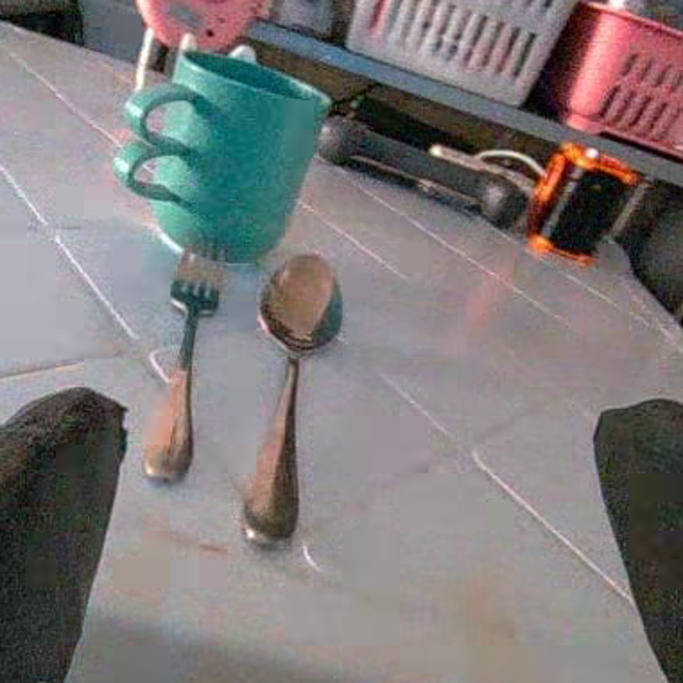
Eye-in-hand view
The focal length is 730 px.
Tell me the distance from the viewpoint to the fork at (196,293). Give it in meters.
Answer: 0.342
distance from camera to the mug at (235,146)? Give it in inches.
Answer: 13.5
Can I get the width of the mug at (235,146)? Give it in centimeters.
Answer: 9.0
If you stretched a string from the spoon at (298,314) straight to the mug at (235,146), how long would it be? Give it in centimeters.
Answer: 8.6
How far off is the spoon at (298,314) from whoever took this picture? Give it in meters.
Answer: 0.332
